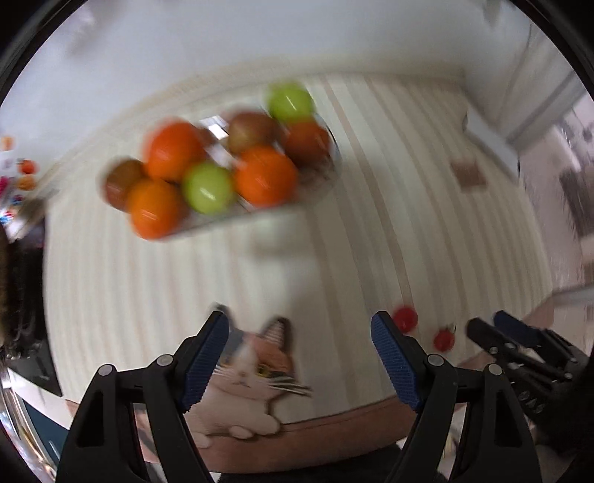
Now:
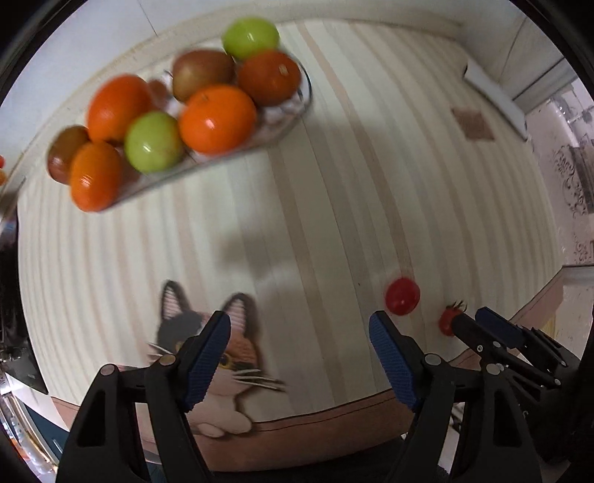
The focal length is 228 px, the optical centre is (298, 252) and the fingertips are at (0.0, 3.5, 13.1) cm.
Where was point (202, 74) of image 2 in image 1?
[253, 136]
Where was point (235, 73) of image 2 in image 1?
[276, 133]
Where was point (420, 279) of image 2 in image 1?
[418, 306]
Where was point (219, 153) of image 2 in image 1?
[266, 205]
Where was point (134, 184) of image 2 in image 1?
[187, 219]
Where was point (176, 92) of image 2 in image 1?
[231, 148]
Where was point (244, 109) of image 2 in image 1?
[290, 172]
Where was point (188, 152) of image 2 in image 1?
[238, 199]
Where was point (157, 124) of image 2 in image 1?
[215, 175]
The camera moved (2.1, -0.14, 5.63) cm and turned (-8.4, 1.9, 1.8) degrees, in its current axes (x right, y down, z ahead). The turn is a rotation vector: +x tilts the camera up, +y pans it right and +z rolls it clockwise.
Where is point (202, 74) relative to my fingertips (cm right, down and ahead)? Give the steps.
In image 1: (253, 136)
Lens distortion: too large to triangulate
Depth ≈ 13.7 cm
Right of the camera ≈ -8.1 cm
Down from the camera ≈ -15.2 cm
Offset = (right, down, depth) − fingertips = (-8.1, -15.2, 13.7) − (0.0, 3.5, 13.1) = (-8.1, -18.7, 0.6) cm
Between the fingers? no
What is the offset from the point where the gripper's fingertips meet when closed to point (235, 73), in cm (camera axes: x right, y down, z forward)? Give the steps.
In image 1: (276, 133)
Lens distortion: too large to triangulate
Depth ≈ 15.8 cm
Right of the camera ≈ -5.9 cm
Down from the camera ≈ -16.7 cm
Offset = (right, down, depth) − fingertips = (-5.9, -16.7, 15.8) − (0.0, 3.5, 13.1) = (-5.9, -20.2, 2.7) cm
Between the fingers? no
